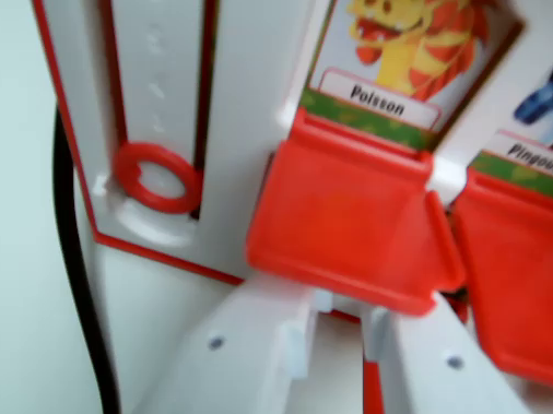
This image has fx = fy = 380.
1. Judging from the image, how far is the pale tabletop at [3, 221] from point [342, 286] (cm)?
11.2 centimetres
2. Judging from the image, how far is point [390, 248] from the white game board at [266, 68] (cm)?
3.2 centimetres
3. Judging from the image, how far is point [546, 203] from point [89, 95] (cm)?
8.4 centimetres
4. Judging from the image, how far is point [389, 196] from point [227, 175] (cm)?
3.3 centimetres
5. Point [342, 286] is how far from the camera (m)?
0.044 metres, roughly.
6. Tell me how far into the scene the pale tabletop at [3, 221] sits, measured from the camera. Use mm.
About 115 millimetres from the camera.
